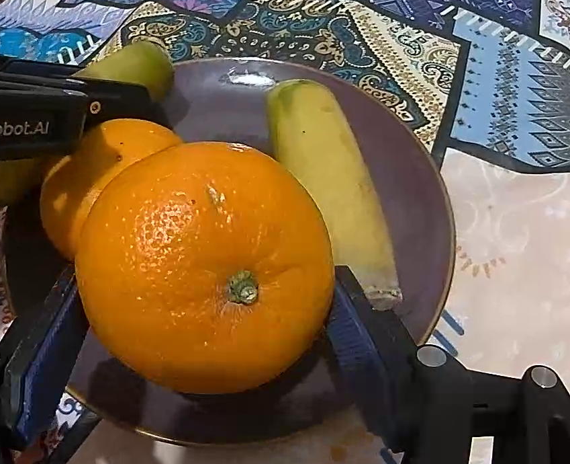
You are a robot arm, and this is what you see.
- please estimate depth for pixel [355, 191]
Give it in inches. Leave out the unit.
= 5.9
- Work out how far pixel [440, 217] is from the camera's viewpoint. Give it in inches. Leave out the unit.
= 6.7
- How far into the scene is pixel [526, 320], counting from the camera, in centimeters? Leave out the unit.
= 14.7
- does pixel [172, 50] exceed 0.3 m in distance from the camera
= No
